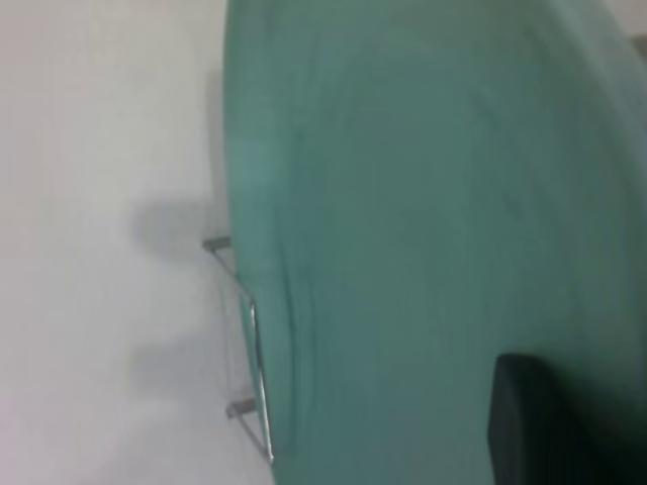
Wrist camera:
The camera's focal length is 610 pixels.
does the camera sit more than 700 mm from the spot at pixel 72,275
no
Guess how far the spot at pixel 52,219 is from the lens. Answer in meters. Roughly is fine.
Relative to the camera, the spot at pixel 52,219 sits at a depth of 0.29 m.
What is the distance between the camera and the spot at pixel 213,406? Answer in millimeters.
Along the camera's viewing axis, the spot at pixel 213,406 is 313 mm out.
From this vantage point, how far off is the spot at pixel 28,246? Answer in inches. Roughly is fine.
From where the picture was taken, the spot at pixel 28,246 is about 11 in away.
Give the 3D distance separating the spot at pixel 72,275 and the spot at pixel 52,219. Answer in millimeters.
Measured point to point, the spot at pixel 72,275 and the spot at pixel 52,219 are 27 mm apart.
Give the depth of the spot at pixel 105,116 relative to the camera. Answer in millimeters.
The spot at pixel 105,116 sits 291 mm from the camera.
